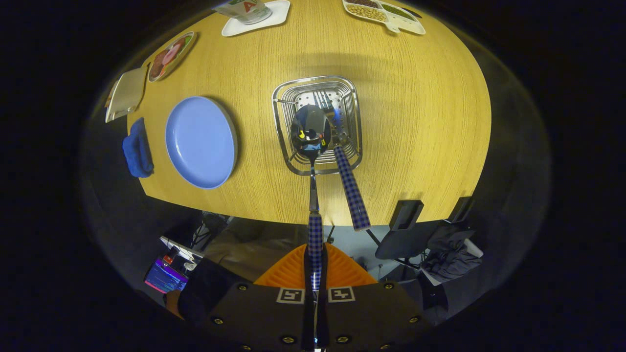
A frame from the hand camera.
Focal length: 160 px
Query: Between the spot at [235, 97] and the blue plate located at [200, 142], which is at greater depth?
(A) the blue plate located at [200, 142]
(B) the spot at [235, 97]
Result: A
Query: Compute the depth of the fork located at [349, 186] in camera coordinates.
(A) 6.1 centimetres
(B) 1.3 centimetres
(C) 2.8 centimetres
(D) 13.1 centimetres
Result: D
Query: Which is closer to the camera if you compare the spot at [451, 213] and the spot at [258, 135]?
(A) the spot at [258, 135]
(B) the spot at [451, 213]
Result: A
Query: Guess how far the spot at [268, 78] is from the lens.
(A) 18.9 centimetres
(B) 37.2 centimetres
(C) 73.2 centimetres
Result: A
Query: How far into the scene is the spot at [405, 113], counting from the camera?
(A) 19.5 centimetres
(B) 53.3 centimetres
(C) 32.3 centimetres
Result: A
